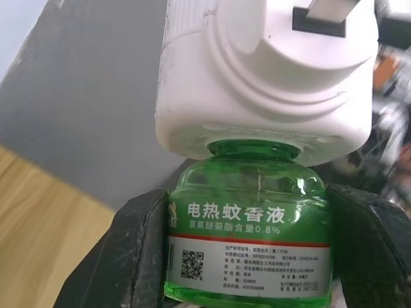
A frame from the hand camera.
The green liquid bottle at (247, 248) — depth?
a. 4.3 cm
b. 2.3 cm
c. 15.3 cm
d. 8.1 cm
d.
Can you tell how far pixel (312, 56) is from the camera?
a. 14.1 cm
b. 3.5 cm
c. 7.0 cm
c.
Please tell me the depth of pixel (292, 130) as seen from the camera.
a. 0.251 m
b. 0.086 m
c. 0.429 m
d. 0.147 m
b.
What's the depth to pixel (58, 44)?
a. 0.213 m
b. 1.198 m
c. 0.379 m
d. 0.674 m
d.
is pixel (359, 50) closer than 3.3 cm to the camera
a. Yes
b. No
b.
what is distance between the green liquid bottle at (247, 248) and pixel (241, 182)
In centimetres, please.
1.6 cm
